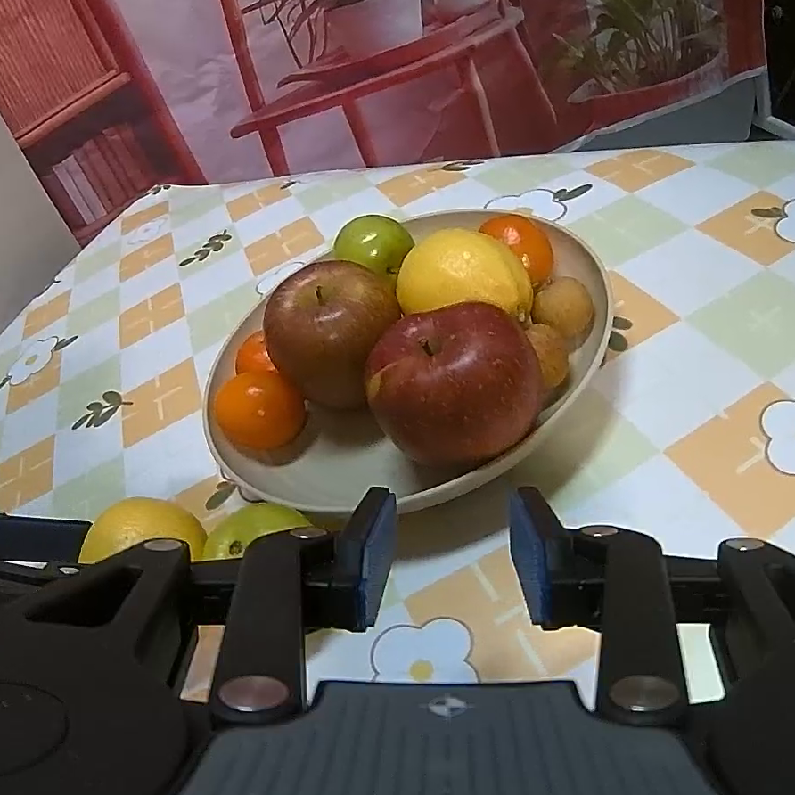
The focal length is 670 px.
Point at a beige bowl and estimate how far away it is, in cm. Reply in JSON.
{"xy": [340, 456], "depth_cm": 28.7}
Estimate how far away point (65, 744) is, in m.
0.043
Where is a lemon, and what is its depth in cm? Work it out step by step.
Pixel: (449, 267)
Edge pixels: (401, 268), (528, 277)
Span in the image = √((528 - 401)² + (277 - 268)²) = 127 px
True span ≈ 5.6 cm
Distance from the camera = focal length · true span / span in the image = 670 · 5.6 / 127 = 29.5 cm
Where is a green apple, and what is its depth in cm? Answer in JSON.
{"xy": [370, 239], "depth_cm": 34.2}
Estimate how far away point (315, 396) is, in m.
0.284
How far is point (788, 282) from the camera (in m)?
0.287
